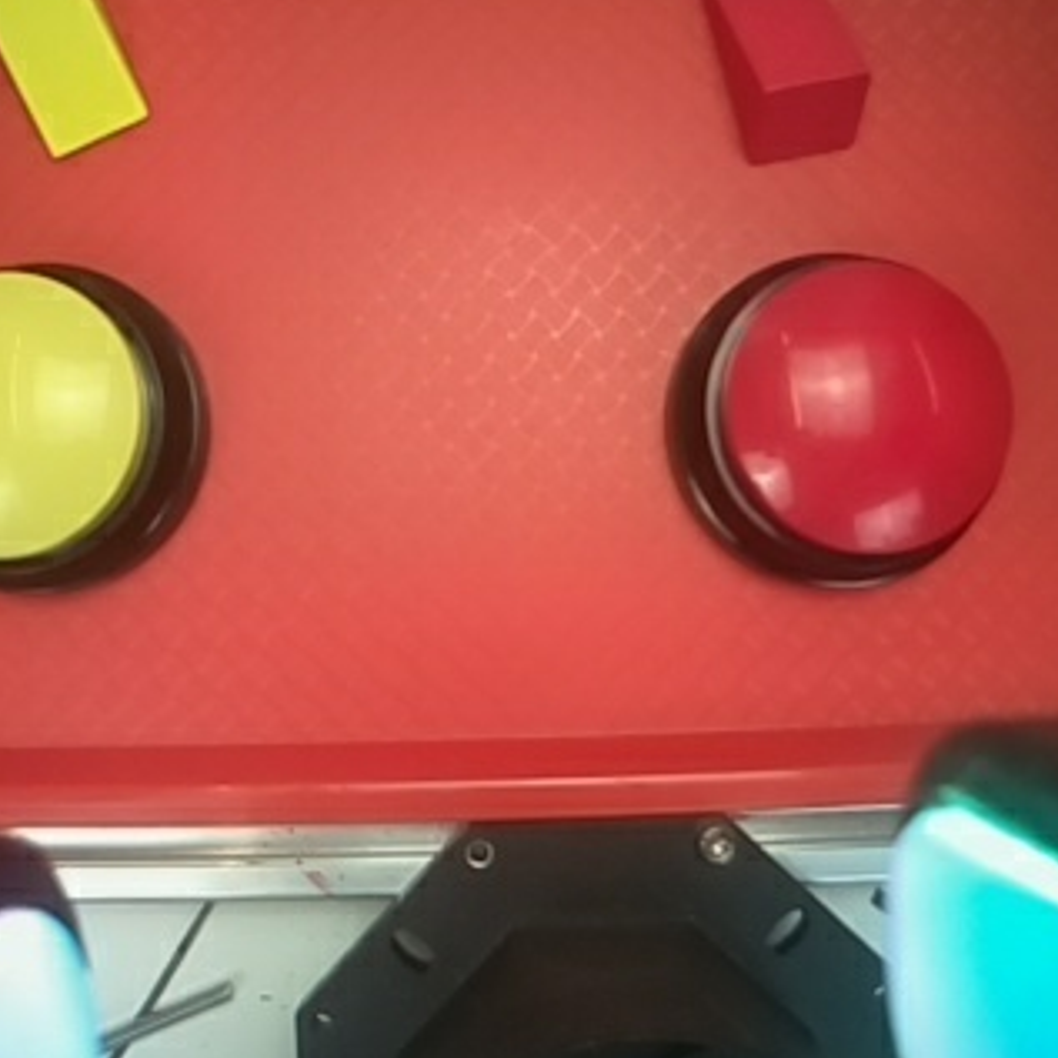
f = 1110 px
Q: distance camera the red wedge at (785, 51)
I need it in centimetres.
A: 28.8
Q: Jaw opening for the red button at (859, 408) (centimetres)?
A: 7.7
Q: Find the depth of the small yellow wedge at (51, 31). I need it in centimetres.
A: 29.1
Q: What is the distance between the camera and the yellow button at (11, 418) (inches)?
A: 10.4
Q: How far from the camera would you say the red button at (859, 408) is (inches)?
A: 10.5
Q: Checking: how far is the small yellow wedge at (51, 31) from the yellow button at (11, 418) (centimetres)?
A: 11.1
